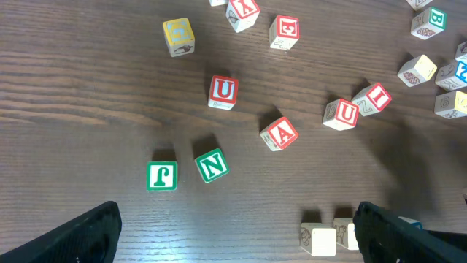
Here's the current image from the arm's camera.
Of the green-bordered airplane cube located at (x=211, y=164) and the red-bordered cube located at (x=224, y=85), the object closer to the gripper's fingertips is the green-bordered airplane cube.
Keeping the gripper fixed, to line up with it the red-lettered cube located at (x=279, y=134) would have to be pushed in this view to the left.
Toward the red-lettered cube located at (x=279, y=134), the red-bordered cube located at (x=224, y=85) must move in the image in this vertical direction: down.
